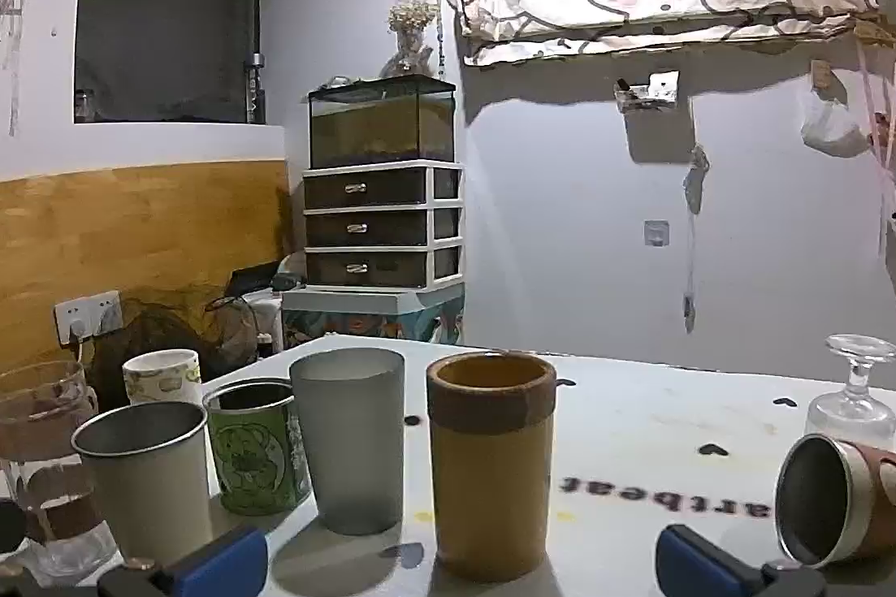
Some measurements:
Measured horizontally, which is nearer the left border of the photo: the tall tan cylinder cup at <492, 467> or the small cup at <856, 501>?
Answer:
the tall tan cylinder cup
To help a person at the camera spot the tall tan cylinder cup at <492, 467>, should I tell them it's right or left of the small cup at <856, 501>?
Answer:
left
